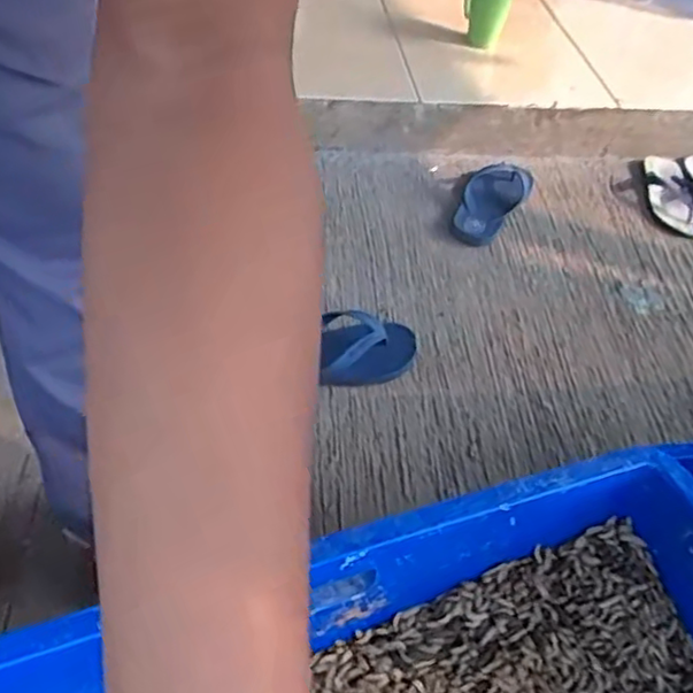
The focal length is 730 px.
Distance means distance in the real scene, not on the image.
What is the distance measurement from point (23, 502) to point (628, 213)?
1118 millimetres

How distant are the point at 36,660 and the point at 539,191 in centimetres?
119.6

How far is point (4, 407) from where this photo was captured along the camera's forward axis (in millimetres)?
917

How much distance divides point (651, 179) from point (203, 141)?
1.39 metres

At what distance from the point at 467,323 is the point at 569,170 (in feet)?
1.55

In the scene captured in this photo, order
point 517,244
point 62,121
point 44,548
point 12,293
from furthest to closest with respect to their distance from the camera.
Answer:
1. point 517,244
2. point 44,548
3. point 12,293
4. point 62,121

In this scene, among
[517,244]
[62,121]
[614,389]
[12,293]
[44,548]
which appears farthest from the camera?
[517,244]

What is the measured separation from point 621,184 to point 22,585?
4.034 feet

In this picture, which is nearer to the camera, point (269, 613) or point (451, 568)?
point (269, 613)

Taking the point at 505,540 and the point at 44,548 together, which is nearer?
the point at 505,540

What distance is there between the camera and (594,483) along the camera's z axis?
492 mm

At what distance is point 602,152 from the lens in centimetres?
142.5

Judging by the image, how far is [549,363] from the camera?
1065 millimetres

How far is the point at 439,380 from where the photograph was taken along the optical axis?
1029 mm

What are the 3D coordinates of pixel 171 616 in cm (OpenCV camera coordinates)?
(-4.3, 6.6, 18.0)

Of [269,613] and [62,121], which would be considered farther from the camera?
[62,121]

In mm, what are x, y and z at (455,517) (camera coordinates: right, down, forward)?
(67, 105, 450)

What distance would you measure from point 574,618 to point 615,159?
3.802 feet

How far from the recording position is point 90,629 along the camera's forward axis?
1.243 feet

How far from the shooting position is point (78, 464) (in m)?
0.66

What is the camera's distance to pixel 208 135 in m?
0.20

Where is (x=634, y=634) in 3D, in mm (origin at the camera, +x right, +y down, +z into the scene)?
(194, 194, 490)

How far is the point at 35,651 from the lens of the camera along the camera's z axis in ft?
1.23
